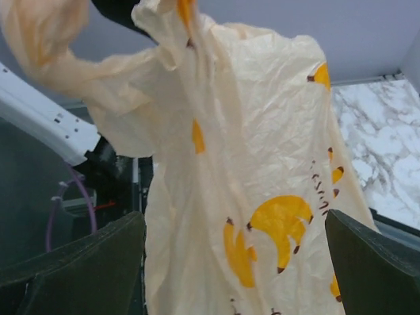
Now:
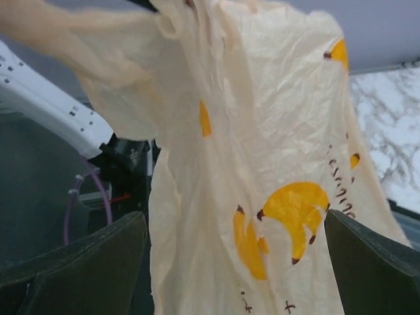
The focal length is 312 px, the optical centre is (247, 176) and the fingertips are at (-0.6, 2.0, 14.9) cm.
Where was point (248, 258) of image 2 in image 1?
[237, 267]
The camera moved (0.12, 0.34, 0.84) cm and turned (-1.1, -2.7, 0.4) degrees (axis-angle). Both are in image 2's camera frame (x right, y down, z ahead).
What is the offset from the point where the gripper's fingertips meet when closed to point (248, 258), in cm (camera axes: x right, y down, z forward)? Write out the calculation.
In image 1: (237, 267)
Lens distortion: small
Corrected for the turn = (237, 267) rotated by (1.1, 2.7, -0.4) degrees = (252, 261)
Disparity in x = 252 - 248 = 4 px, too small to triangulate
Estimated depth ≈ 19.8 cm
Right of the camera = (x - centre x) · depth / focal length = (248 - 247) · 19.8 / 312 = 0.1 cm
Down from the camera = (y - centre y) · depth / focal length = (258 - 176) · 19.8 / 312 = 5.2 cm
From the fingertips = (right, down, depth) - fingertips = (0.1, 5.2, 19.8) - (-0.6, 2.0, 14.9) = (0.7, 3.2, 4.9) cm
Between the fingers? no
